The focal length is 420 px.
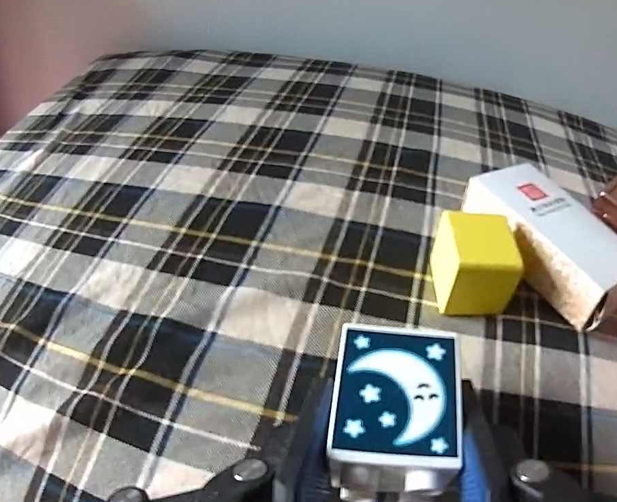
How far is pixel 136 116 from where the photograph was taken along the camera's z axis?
0.865ft

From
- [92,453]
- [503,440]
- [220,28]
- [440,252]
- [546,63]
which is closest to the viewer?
[503,440]

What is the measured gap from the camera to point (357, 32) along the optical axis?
31.6cm

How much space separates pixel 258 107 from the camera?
0.861 ft

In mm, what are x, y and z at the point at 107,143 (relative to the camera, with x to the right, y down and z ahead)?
(-131, -69, 241)

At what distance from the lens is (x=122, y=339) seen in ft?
0.470

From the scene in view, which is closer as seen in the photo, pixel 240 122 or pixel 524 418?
pixel 524 418

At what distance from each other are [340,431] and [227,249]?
0.331 feet

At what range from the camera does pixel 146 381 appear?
5.18 inches

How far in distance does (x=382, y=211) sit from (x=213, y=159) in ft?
0.318

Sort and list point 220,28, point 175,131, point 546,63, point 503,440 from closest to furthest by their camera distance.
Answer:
1. point 503,440
2. point 175,131
3. point 546,63
4. point 220,28

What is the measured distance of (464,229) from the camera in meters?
0.140

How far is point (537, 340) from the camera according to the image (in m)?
0.139

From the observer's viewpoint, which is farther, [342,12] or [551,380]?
[342,12]

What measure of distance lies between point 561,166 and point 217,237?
0.684 feet

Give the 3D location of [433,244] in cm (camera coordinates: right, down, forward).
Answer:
(4.9, -0.3, 15.9)

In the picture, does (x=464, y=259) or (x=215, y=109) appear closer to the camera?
(x=464, y=259)

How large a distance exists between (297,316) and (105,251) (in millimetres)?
96

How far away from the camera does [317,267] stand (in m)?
0.167

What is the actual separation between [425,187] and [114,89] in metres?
0.262

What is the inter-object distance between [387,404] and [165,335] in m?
0.087

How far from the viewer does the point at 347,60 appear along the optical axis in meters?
0.334

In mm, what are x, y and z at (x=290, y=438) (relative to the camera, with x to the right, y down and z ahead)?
(-5, 42, 88)
